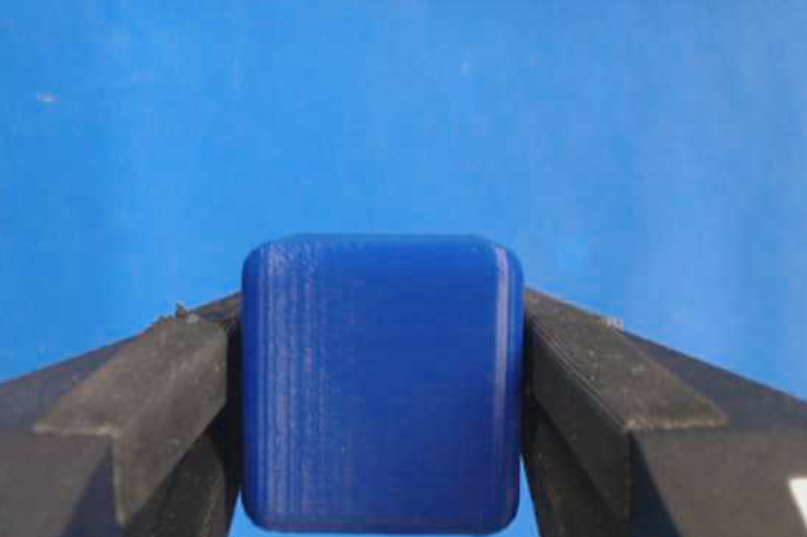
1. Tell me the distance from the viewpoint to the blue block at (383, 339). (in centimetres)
About 12.3 centimetres
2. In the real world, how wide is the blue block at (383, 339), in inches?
About 1.4 inches
